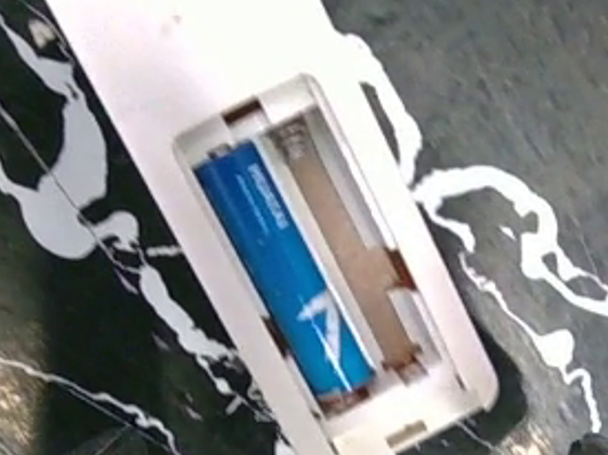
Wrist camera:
the blue battery max extent: 4.3 cm
breadth of the blue battery: 1.0 cm
